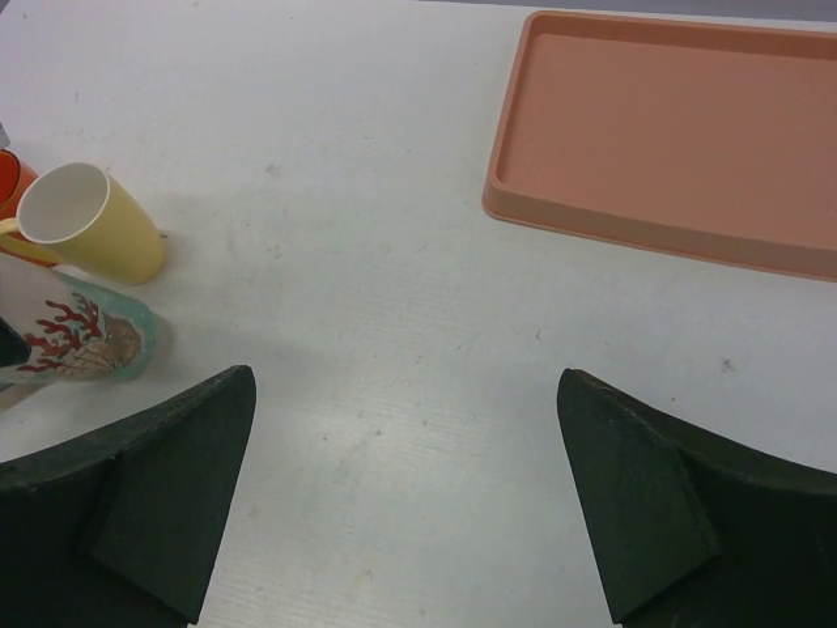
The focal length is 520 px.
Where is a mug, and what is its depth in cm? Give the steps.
Pixel: (68, 212)
Opposite edges: (75, 264), (102, 170)
Span in pixels = sqrt((102 - 75)^2 + (264 - 170)^2) = 98 px
Actual span: about 8.2 cm
Distance from the camera = focal length * actual span / span in pixels = 520 * 8.2 / 98 = 43.5 cm
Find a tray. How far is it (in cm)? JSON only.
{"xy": [682, 138], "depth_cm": 45.8}
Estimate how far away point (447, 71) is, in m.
0.544
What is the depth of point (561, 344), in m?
0.415
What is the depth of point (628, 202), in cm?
44.0
